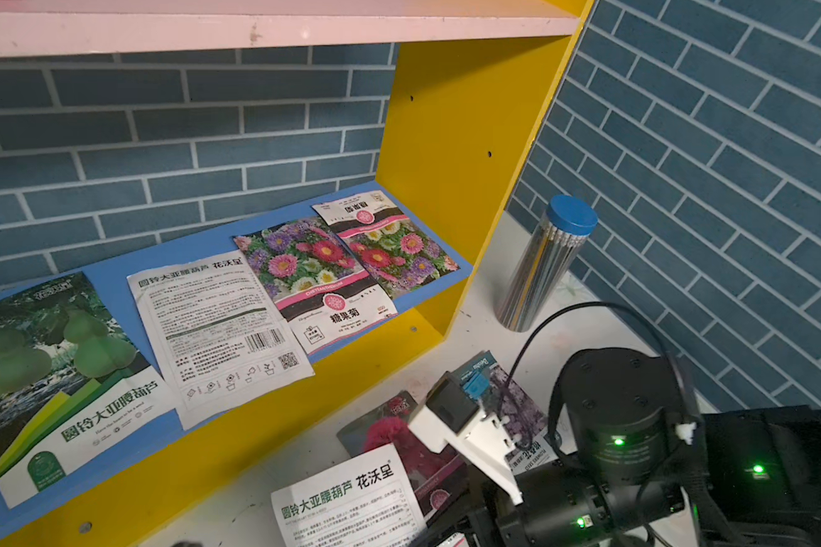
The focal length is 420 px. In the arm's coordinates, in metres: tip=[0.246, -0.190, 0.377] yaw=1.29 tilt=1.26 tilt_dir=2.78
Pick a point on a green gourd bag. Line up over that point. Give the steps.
Green gourd bag: at (43, 379)
Spot straight below the gripper: below the image
Gap right in the image: about -0.227 m
Gap up in the image: about 0.157 m
Image right, in the arm's axes = (cos(yaw), sin(yaw)) = (cos(1.29), sin(1.29)) = (0.277, 0.961)
Image up, in the arm's axes = (-sin(yaw), cos(yaw)) = (-0.961, 0.277)
Move = gap right * image right + gap up * image up = -0.227 * (0.277, 0.961) + 0.157 * (-0.961, 0.277) = (-0.214, -0.175) m
New position = tip + move = (0.246, -0.190) + (-0.214, -0.175) = (0.032, -0.365) m
Distance to move = sqrt((-0.214)^2 + (-0.175)^2) = 0.276 m
Lined up before the move (within 0.02 m)? 0.276 >= 0.02, so no
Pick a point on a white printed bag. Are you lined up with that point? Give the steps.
White printed bag: at (215, 319)
Spot straight below the gripper: below the image
Gap right in the image: about -0.126 m
Gap up in the image: about 0.234 m
Image right, in the arm's axes = (cos(yaw), sin(yaw)) = (cos(1.29), sin(1.29)) = (0.277, 0.961)
Image up, in the arm's axes = (-sin(yaw), cos(yaw)) = (-0.961, 0.277)
Move = gap right * image right + gap up * image up = -0.126 * (0.277, 0.961) + 0.234 * (-0.961, 0.277) = (-0.260, -0.056) m
New position = tip + move = (0.246, -0.190) + (-0.260, -0.056) = (-0.014, -0.246) m
Distance to move = sqrt((-0.260)^2 + (-0.056)^2) = 0.266 m
Lined up (within 0.02 m)? 0.266 >= 0.02, so no
